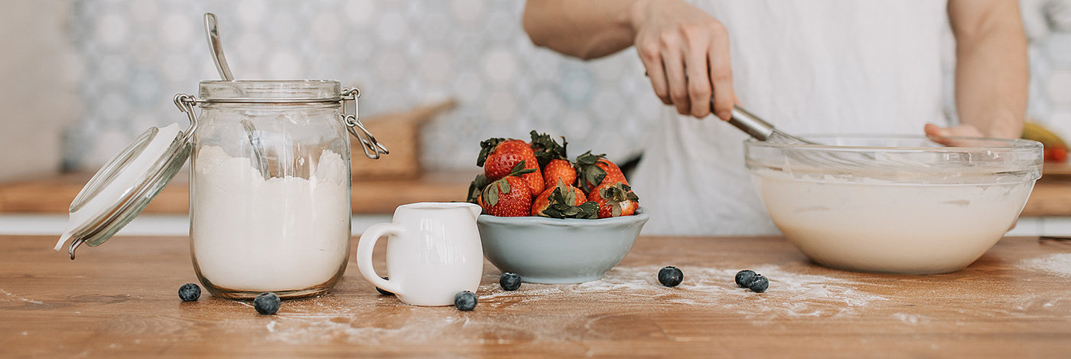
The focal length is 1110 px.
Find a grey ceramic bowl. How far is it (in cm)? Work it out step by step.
Pixel: (558, 246)
Opposite edges: (483, 248), (635, 239)
Apparent size = sqrt((635 - 483)^2 + (248 - 239)^2) = 152 px
Physical size: about 11.5 cm
Distance from the camera = focal length * physical size / apparent size = 1110 * 11.5 / 152 = 84.0 cm
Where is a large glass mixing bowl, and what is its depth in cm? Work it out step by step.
Pixel: (894, 197)
Opposite edges: (760, 195), (1027, 197)
Apparent size = sqrt((1027 - 760)^2 + (197 - 195)^2) = 267 px
Physical size: about 21.3 cm
Distance from the camera = focal length * physical size / apparent size = 1110 * 21.3 / 267 = 88.6 cm
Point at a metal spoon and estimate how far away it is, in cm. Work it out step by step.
Pixel: (230, 77)
Opposite edges: (205, 13), (267, 178)
Apparent size = sqrt((267 - 205)^2 + (178 - 13)^2) = 176 px
Physical size: about 12.9 cm
Distance from the camera = focal length * physical size / apparent size = 1110 * 12.9 / 176 = 81.4 cm
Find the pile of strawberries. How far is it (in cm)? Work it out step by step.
Pixel: (548, 180)
Opposite edges: (476, 165), (637, 197)
Apparent size = sqrt((637 - 476)^2 + (197 - 165)^2) = 164 px
Physical size: about 12.5 cm
Distance from the camera = focal length * physical size / apparent size = 1110 * 12.5 / 164 = 84.6 cm
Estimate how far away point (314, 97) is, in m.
0.781
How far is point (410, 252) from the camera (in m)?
0.773
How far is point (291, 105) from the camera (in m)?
0.777
